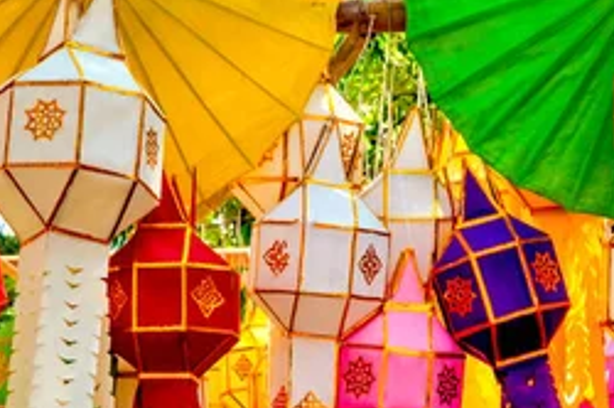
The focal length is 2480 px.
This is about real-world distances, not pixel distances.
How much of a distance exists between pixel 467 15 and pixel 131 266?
0.85m

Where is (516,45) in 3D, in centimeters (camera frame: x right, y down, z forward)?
(39, -30, 468)

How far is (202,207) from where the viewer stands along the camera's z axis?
4.60 meters

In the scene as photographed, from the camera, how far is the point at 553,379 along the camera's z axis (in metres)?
4.92

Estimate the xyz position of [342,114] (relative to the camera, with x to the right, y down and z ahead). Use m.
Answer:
(0.07, -0.19, 5.14)

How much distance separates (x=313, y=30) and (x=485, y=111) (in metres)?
0.38

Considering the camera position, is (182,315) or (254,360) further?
(254,360)

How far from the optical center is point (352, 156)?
5.07m

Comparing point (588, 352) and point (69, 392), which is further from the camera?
point (588, 352)

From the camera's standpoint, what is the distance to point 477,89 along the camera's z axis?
4.71 m

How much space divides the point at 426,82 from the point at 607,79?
1.13ft

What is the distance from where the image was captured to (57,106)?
157 inches

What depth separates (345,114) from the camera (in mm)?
5160

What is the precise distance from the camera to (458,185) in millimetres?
4970

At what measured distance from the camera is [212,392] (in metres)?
5.28

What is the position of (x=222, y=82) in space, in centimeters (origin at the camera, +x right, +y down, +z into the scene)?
(-15, -22, 452)

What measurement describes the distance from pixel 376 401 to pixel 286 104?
60 centimetres

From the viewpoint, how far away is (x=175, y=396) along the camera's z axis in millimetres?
4335

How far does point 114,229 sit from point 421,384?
92 cm

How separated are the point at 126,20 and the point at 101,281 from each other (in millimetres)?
625

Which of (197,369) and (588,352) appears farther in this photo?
(588,352)
